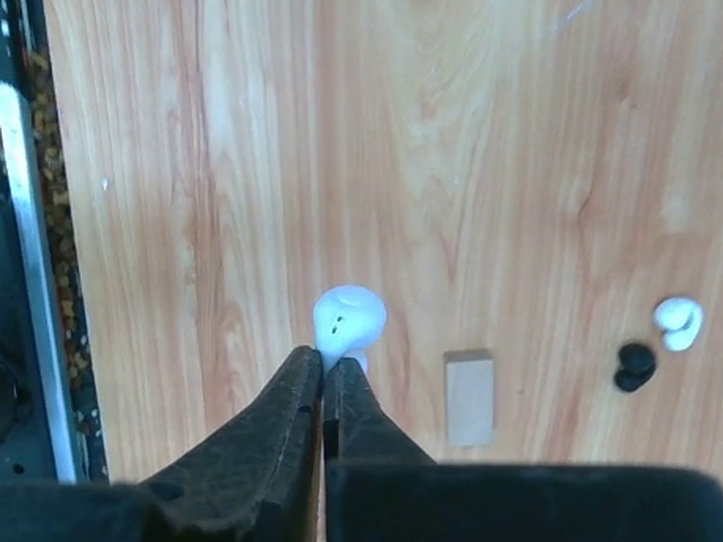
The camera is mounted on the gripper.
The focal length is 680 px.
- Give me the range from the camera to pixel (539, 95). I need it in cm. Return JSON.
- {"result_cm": 31.1}
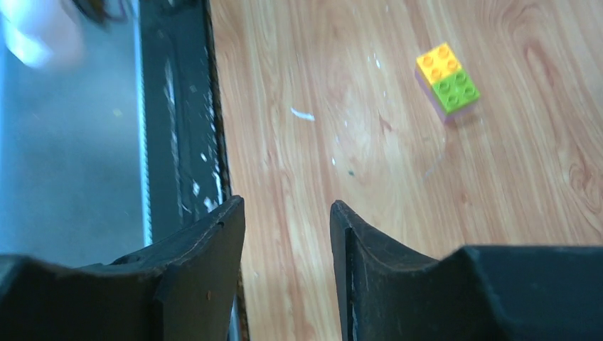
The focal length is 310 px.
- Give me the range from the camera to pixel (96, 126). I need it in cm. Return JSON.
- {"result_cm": 48.9}
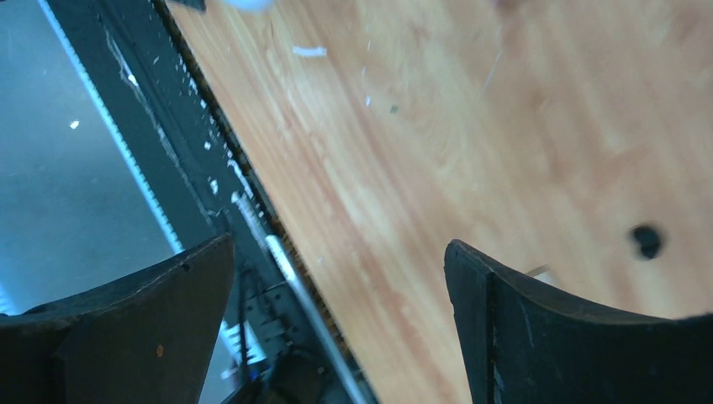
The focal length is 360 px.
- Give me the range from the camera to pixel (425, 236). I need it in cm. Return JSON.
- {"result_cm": 33.5}
